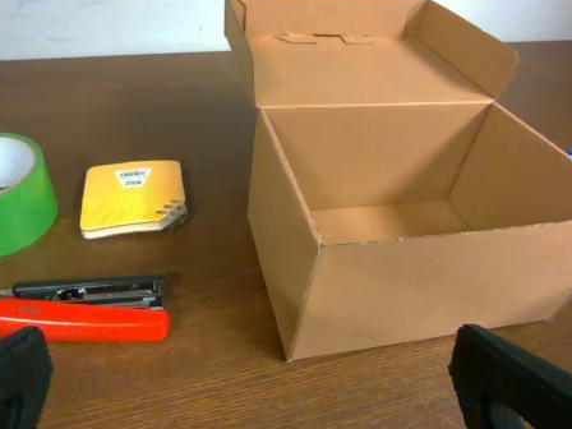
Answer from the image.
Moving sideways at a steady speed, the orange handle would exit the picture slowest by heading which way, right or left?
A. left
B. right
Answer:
B. right
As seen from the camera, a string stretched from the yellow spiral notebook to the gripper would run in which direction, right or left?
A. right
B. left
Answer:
A. right
